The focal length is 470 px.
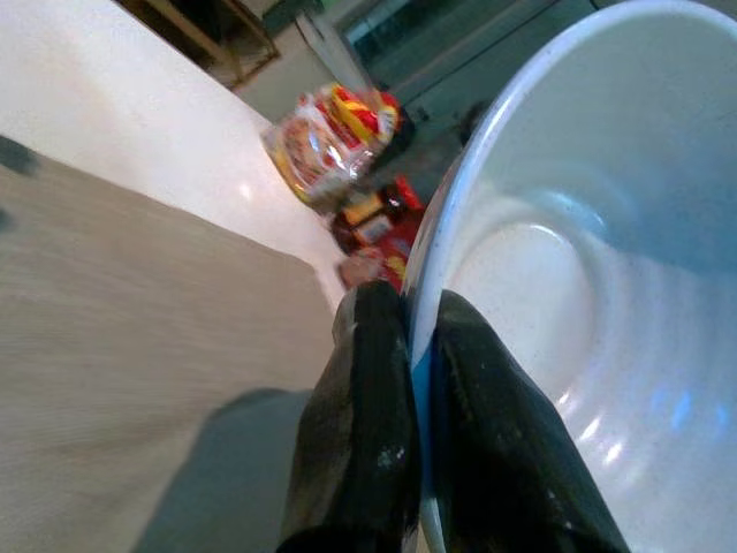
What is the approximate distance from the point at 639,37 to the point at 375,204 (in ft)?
1.503

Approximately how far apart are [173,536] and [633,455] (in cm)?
16.0

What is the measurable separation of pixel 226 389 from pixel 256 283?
0.105 m

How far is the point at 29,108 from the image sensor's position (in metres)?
0.215

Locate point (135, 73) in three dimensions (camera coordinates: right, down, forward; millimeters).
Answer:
(-164, -139, 325)

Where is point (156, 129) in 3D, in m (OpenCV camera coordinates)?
(-0.143, -0.095, 0.312)

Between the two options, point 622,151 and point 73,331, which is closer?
point 622,151

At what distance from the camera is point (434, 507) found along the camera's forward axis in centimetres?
7.0

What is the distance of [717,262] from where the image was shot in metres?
0.153

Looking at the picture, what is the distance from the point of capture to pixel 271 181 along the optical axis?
469 millimetres

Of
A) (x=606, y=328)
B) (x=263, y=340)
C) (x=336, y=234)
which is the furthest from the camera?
(x=336, y=234)

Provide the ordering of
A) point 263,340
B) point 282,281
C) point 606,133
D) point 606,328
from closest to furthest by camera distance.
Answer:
point 606,133 → point 606,328 → point 263,340 → point 282,281

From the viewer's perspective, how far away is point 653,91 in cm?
11.5

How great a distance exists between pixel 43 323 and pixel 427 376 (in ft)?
0.501

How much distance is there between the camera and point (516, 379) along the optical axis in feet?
0.209

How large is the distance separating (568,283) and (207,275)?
19.9 centimetres

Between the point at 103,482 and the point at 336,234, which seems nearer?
the point at 103,482

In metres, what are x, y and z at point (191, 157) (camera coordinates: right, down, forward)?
(-0.129, -0.083, 0.338)

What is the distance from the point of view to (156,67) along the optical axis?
1.187 feet

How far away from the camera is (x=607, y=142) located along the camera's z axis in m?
0.132

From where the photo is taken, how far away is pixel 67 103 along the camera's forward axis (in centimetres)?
24.1

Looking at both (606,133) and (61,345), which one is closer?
(606,133)

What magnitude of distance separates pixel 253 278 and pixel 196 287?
72 mm
